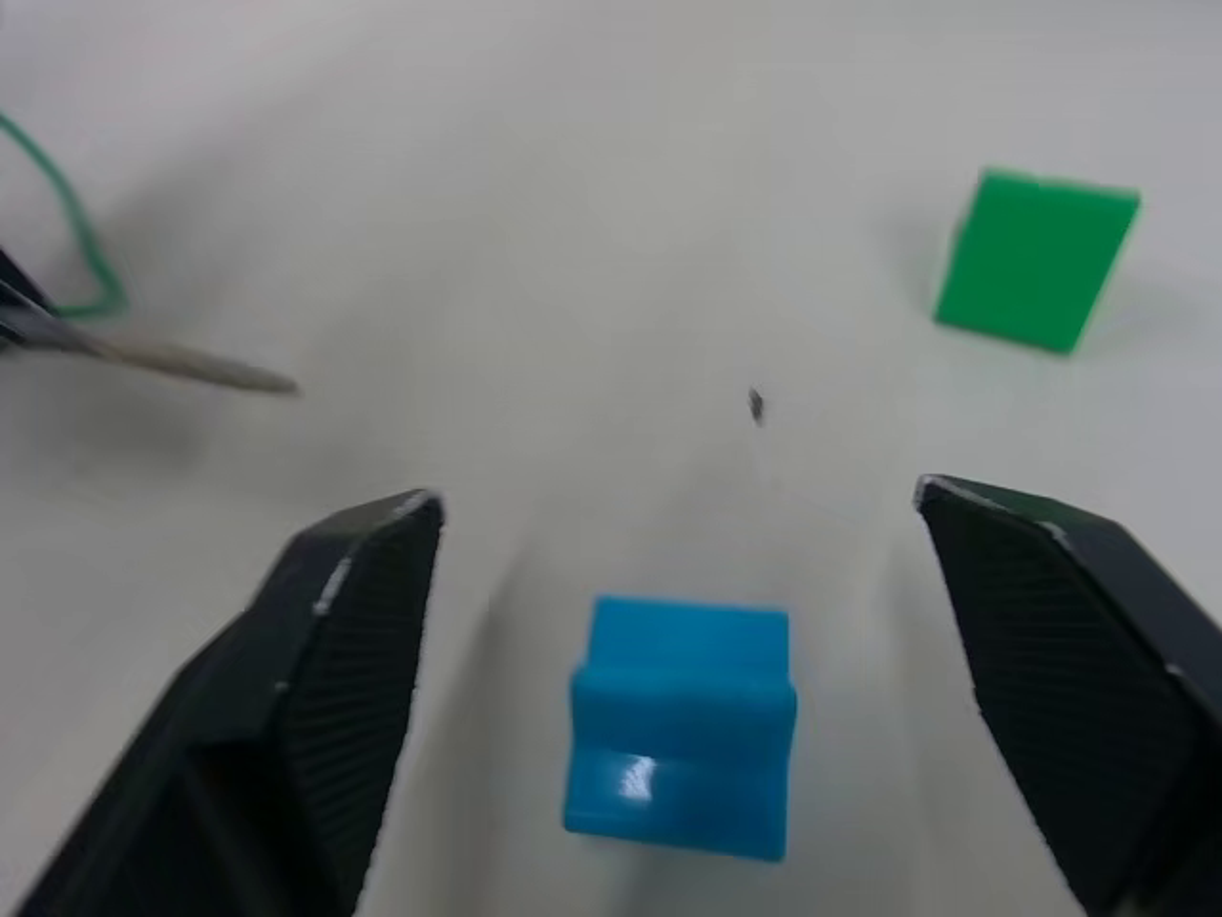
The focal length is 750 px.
- What width must the gripper clear to close on the light blue block?
- 0.030 m
- the depth at the light blue block?
- 0.101 m
